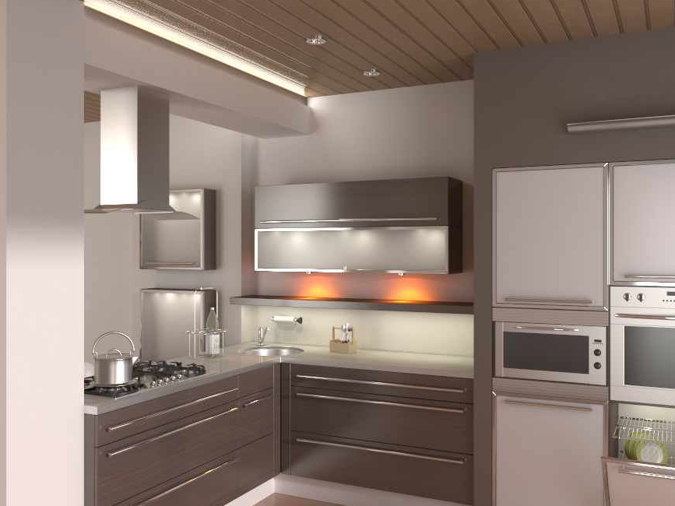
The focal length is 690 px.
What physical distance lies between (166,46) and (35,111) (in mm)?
994

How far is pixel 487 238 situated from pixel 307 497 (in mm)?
2036

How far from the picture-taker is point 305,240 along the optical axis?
4.67 m

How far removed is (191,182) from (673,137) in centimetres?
333

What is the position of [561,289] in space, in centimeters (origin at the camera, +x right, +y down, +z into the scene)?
(119, 19, 367)

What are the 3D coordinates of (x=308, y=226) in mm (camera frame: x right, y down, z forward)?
(-194, -181, 4648)

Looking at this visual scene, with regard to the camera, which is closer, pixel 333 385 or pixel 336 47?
pixel 336 47

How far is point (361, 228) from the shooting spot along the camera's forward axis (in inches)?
176

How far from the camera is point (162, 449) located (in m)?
3.42

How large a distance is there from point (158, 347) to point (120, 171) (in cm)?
205

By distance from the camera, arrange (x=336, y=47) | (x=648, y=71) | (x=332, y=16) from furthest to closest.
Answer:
(x=336, y=47) → (x=648, y=71) → (x=332, y=16)

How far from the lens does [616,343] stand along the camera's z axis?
11.6 feet

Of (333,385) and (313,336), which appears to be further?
(313,336)

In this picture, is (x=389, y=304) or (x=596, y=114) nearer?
(x=596, y=114)

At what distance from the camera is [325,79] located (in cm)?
445

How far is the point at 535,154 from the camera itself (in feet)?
12.2

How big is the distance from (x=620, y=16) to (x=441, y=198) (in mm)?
1425

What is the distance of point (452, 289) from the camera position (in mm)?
4540

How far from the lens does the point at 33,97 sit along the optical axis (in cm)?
281

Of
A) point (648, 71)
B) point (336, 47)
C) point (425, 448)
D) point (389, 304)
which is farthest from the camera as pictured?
point (389, 304)

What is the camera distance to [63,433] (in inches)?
116

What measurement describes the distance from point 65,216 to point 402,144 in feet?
7.97

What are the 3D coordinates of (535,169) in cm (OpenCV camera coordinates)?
(106, -45, 372)
